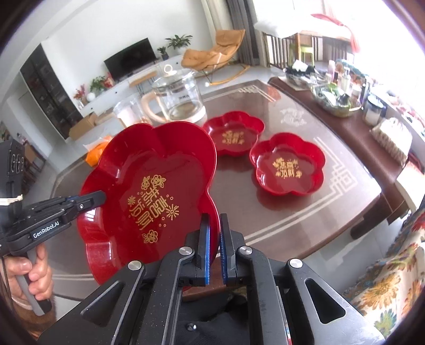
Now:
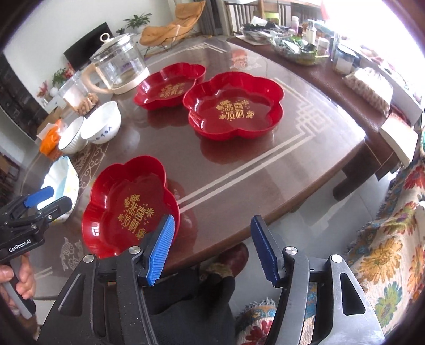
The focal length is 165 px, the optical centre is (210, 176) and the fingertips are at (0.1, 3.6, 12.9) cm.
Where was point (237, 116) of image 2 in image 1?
[289, 175]
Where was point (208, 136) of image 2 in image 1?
[269, 191]
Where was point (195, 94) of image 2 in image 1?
[257, 150]
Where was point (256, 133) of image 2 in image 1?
[304, 194]
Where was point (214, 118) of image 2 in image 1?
[272, 175]
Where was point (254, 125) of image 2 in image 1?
[301, 185]
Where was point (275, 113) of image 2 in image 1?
[317, 177]
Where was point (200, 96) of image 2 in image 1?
[261, 152]
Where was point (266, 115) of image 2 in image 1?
[310, 176]
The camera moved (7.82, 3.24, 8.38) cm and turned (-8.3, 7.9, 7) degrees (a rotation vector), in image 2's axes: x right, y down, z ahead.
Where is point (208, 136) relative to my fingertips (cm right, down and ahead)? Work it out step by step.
In image 1: (269, 191)
Lens distortion: too large to triangulate
Depth by eye ≈ 23.5 cm
Right of the camera = (x − centre x) × depth ÷ focal length = (208 − 210) × 23.5 ÷ 165 = -0.3 cm
Down from the camera = (y − centre y) × depth ÷ focal length = (136 − 176) × 23.5 ÷ 165 = -5.7 cm
Offset = (right, down, depth) − fingertips = (-0.3, -5.7, 23.5) − (0.1, 3.6, 12.9) = (-0.4, -9.3, 10.6) cm
Between the fingers? no
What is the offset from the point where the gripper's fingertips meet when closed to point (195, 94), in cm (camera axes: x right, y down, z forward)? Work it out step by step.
In image 1: (257, 150)
Lens distortion: too large to triangulate
Depth by eye ≈ 28.9 cm
Right of the camera ≈ -2.9 cm
Down from the camera ≈ -15.7 cm
Offset = (right, down, depth) − fingertips = (-2.9, -15.7, 28.9) − (0.1, 3.6, 12.9) = (-3.0, -19.3, 16.0) cm
Between the fingers? no
